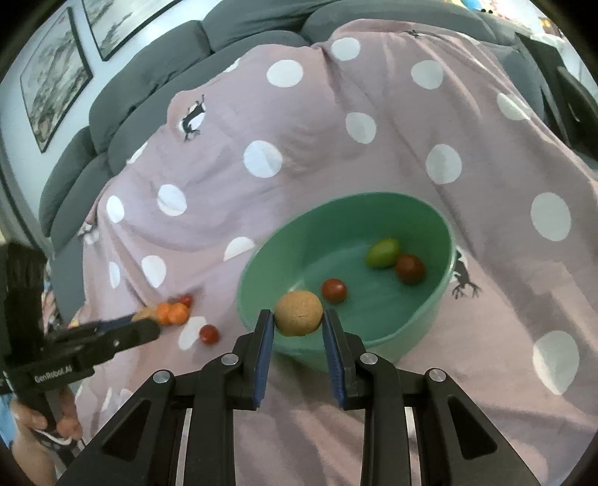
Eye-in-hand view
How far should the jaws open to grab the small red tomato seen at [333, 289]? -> 2.9 centimetres
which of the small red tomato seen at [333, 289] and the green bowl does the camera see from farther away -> The green bowl lies farther out.
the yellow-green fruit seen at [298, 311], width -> The yellow-green fruit seen at [298, 311]: about 2.5 centimetres.
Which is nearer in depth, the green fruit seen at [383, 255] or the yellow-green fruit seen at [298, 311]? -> The yellow-green fruit.
